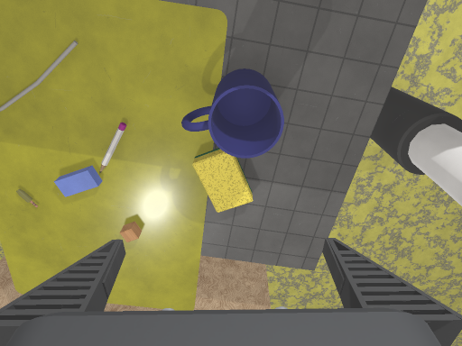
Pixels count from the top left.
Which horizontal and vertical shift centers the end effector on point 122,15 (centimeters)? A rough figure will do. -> Left by 12 cm and up by 9 cm
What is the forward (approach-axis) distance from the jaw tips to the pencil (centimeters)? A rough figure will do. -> 28 cm
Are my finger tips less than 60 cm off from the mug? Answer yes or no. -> Yes
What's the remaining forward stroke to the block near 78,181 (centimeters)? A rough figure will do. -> 27 cm
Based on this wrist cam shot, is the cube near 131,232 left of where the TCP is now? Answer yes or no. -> Yes
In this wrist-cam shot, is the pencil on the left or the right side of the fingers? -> Left
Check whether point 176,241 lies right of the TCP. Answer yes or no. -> No
